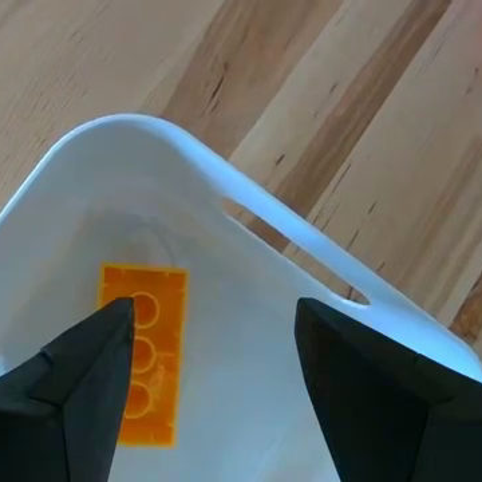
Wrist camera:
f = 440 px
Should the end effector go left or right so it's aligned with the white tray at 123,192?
left

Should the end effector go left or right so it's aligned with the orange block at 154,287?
left

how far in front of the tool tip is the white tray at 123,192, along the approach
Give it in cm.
8.7 cm

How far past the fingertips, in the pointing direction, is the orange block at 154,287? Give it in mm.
44 mm

